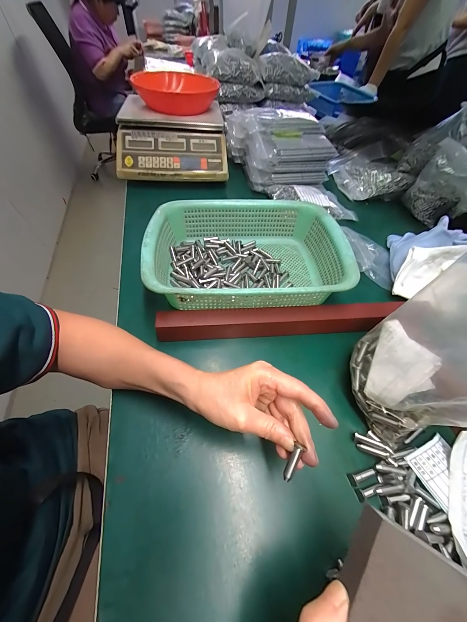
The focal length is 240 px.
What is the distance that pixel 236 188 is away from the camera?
615mm

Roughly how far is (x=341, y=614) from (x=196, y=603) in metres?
0.128

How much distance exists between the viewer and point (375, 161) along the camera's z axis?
2.075 ft

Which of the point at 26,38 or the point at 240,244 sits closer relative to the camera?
the point at 240,244

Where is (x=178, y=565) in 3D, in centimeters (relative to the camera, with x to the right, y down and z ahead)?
(-4.7, 21.7, 20.0)

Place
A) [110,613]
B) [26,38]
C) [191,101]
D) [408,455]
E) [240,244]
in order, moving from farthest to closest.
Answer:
1. [26,38]
2. [191,101]
3. [240,244]
4. [408,455]
5. [110,613]

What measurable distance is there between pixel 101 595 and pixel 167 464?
0.095 metres

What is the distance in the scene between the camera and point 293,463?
0.192 m

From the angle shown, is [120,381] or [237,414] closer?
[237,414]

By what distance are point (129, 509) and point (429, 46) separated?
176.3 cm

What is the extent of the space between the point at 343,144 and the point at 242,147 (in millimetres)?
359

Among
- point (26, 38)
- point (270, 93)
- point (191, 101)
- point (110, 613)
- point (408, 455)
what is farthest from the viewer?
point (26, 38)

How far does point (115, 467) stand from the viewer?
0.236 meters

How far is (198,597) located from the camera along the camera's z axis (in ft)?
0.622

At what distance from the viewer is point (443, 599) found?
122mm

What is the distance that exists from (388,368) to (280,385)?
139mm

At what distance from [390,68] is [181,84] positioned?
1027mm

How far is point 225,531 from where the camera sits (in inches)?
8.44

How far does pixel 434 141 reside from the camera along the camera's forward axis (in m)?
0.535

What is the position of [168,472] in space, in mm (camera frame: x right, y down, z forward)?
(-66, 163, 237)

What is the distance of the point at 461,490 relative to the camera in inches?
9.02

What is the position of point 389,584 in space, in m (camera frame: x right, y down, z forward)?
(0.085, 0.149, 0.128)
